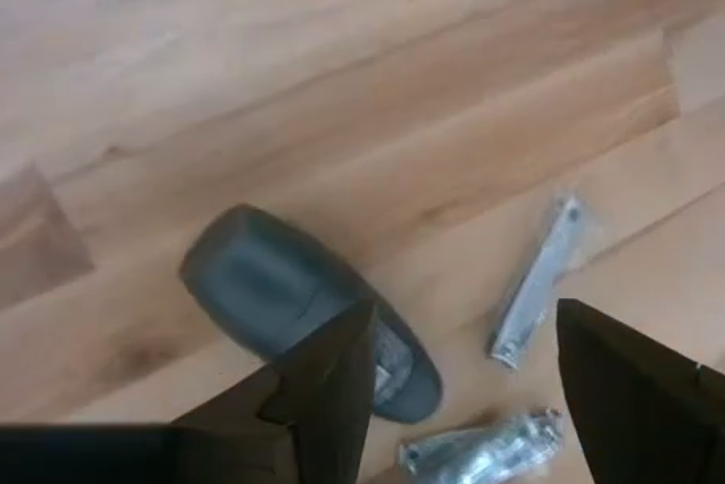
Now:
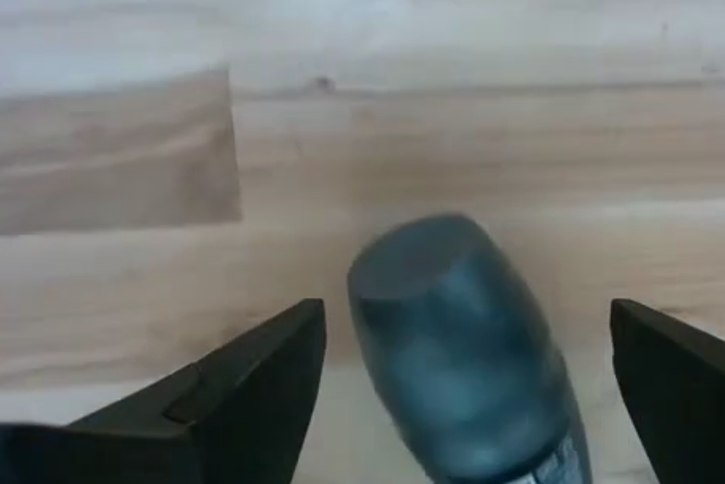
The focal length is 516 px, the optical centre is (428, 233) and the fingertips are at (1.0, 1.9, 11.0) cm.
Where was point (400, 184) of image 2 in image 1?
[200, 198]
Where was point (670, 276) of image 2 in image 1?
[422, 187]
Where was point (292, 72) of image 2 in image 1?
[86, 150]
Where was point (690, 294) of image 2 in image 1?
[443, 194]
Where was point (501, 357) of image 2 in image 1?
[294, 283]
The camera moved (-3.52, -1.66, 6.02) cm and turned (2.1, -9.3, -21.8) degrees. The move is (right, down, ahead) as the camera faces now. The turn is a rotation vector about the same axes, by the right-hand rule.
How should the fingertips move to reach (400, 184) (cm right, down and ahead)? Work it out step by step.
Match in image 1: (200, 198)
Lens distortion: small
Corrected for the turn = (200, 198) rotated by (-2.1, 9.3, 21.8) degrees = (317, 156)
Disparity in x = 317 - 400 = -83 px
Pixels from centre = 317 - 428 = -111 px
Depth = (focal length * move right - pixels from centre * move ahead) / disparity = (516 * (-3.52) - (-111) * 6.02) / (-83) = (-1816.32 - (-668.22)) / (-83) = -1148.1 / (-83) = 13.8 cm
Right of the camera = (x - centre x) * depth / focal length = (400 - 428) * 13.8 / 516 = -0.7 cm
Down from the camera = (y - centre y) * depth / focal length = (184 - 233) * 13.8 / 516 = -1.3 cm
Offset = (right, down, depth) - fingertips = (-0.7, -1.3, 13.8) - (1.0, 1.9, 11.0) = (-1.7, -3.2, 2.8) cm
Is that point where the fingertips would close? no
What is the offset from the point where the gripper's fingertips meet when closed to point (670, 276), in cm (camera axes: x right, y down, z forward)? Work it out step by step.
Match in image 1: (422, 187)
Lens distortion: small
Corrected for the turn = (422, 187) rotated by (-2.1, 9.3, 21.8) degrees = (518, 222)
Disparity in x = 518 - 670 = -152 px
Pixels from centre = 518 - 428 = 90 px
Depth = (focal length * move right - pixels from centre * move ahead) / disparity = (516 * (-3.52) - 90 * 6.02) / (-152) = (-1816.32 - 541.8) / (-152) = -2358.12 / (-152) = 15.5 cm
Right of the camera = (x - centre x) * depth / focal length = (670 - 428) * 15.5 / 516 = 7.3 cm
Down from the camera = (y - centre y) * depth / focal length = (276 - 233) * 15.5 / 516 = 1.3 cm
Offset = (right, down, depth) - fingertips = (7.3, 1.3, 15.5) - (1.0, 1.9, 11.0) = (6.3, -0.6, 4.5) cm
Is that point where the fingertips would close? no
